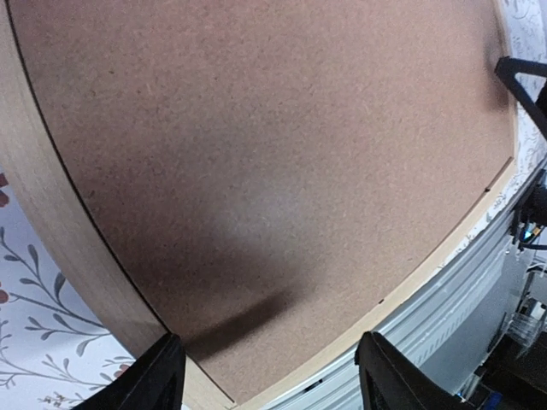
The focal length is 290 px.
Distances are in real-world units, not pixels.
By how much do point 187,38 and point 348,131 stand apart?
6.9 cm

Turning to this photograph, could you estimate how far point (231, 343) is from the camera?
0.11m

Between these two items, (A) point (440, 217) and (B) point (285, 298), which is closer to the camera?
(B) point (285, 298)

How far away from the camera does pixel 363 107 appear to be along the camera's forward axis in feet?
0.36

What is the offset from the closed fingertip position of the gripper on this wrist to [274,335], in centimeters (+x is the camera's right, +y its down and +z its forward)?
(0.1, 0.9, 2.9)

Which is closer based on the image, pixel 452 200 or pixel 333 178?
pixel 333 178

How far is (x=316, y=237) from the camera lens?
119 millimetres

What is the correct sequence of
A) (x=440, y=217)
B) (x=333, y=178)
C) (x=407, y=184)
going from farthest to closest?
(x=440, y=217), (x=407, y=184), (x=333, y=178)

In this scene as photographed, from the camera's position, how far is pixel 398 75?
11.5cm

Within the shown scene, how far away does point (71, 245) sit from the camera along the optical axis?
75mm

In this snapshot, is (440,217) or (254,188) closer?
(254,188)

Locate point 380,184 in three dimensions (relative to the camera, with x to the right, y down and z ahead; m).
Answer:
(0.050, -0.008, 0.126)

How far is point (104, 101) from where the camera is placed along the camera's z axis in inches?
2.80

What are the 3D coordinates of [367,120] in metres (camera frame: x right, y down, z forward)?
(0.040, -0.033, 0.113)

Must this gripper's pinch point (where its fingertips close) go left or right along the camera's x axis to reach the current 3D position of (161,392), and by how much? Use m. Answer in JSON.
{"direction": "left", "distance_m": 0.034}

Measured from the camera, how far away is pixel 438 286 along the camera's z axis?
0.23m

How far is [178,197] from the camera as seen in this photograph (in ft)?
0.29

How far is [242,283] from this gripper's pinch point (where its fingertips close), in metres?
0.03

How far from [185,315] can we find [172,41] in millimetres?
93

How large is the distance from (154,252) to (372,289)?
113 mm

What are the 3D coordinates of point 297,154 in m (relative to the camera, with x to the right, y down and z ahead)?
(0.009, -0.017, 0.104)

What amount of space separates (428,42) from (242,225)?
0.13m

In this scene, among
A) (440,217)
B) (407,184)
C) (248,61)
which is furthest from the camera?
(440,217)

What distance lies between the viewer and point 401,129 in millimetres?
124

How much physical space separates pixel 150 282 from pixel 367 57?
0.12m

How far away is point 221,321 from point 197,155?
64 millimetres

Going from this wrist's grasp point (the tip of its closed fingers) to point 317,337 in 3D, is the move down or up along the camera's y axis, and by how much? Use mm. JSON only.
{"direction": "down", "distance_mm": 19}
